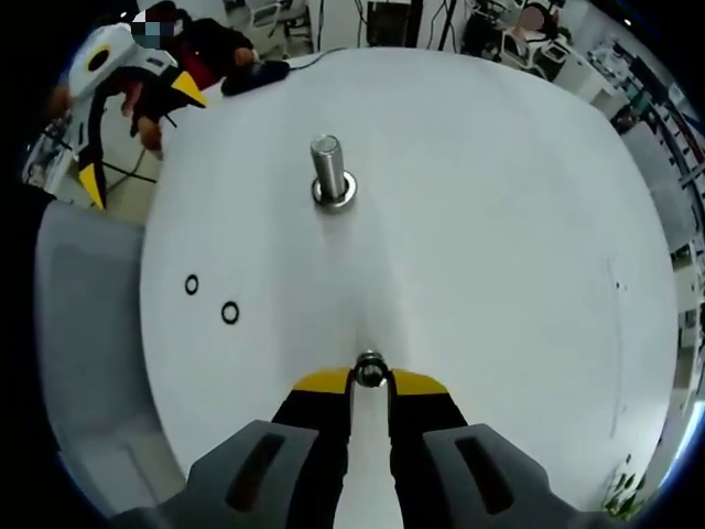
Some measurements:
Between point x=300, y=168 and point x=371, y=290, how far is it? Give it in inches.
The 3D distance between point x=371, y=290 and point x=300, y=168 comes to 5.2 inches.
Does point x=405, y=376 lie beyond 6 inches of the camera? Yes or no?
no
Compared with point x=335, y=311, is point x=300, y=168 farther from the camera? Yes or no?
yes
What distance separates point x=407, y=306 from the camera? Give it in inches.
Point x=407, y=306 is at a depth of 6.6 inches.
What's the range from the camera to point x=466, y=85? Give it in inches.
The camera sees point x=466, y=85 at a depth of 9.5 inches.
